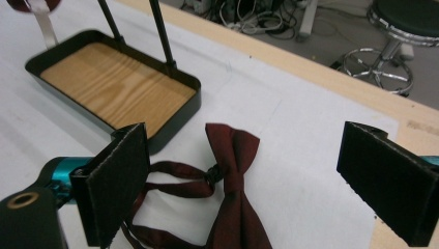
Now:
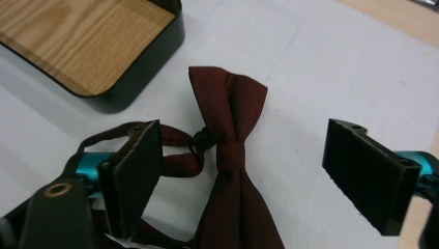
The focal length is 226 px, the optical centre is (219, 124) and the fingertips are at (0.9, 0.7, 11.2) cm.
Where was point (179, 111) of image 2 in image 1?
[197, 155]
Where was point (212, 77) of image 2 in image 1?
[221, 130]
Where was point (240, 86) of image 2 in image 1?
[240, 137]
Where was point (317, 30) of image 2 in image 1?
[294, 100]
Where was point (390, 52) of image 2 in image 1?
[349, 115]
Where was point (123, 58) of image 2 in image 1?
[158, 118]
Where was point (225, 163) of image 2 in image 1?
[230, 186]
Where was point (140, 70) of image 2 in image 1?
[171, 125]
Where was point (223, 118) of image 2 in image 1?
[228, 156]
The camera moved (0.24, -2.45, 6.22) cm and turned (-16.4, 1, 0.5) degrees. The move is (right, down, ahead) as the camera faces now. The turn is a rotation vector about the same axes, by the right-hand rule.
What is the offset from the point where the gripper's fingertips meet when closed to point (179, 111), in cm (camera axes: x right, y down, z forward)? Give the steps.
Same point in image 1: (197, 155)
Lens distortion: small
With the camera's turn undone = (197, 155) rotated by (16.4, -1, -0.5) degrees = (193, 90)
Shift in y = 90 - 111 = -21 px
Pixels from centre = 90 - 124 = -34 px
Depth = (focal length · move down - pixels from centre · move ahead) / shift = (226 · (-2.45) - (-34) · 6.22) / (-21) = (-553.7 - (-211.48)) / (-21) = -342.22 / (-21) = 16.3 cm
Right of the camera = (x - centre x) · depth / focal length = (179 - 219) · 16.3 / 226 = -2.9 cm
Down from the camera = (y - centre y) · depth / focal length = (111 - 124) · 16.3 / 226 = -0.9 cm
From the fingertips = (right, down, depth) - fingertips = (-2.9, -0.9, 16.3) - (0.9, 0.7, 11.2) = (-3.8, -1.6, 5.1) cm
Is that point where the fingertips would close? no
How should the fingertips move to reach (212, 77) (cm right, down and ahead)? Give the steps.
Same point in image 1: (221, 130)
Lens distortion: small
With the camera's turn undone = (221, 130) rotated by (16.4, -1, -0.5) degrees = (217, 64)
Shift in y = 64 - 77 = -13 px
Pixels from centre = 64 - 124 = -60 px
Depth = (focal length · move down - pixels from centre · move ahead) / shift = (226 · (-2.45) - (-60) · 6.22) / (-13) = (-553.7 - (-373.2)) / (-13) = -180.5 / (-13) = 13.9 cm
Right of the camera = (x - centre x) · depth / focal length = (212 - 219) · 13.9 / 226 = -0.4 cm
Down from the camera = (y - centre y) · depth / focal length = (77 - 124) · 13.9 / 226 = -2.9 cm
From the fingertips = (right, down, depth) - fingertips = (-0.4, -2.9, 13.9) - (0.9, 0.7, 11.2) = (-1.3, -3.6, 2.7) cm
Is that point where the fingertips would close? no
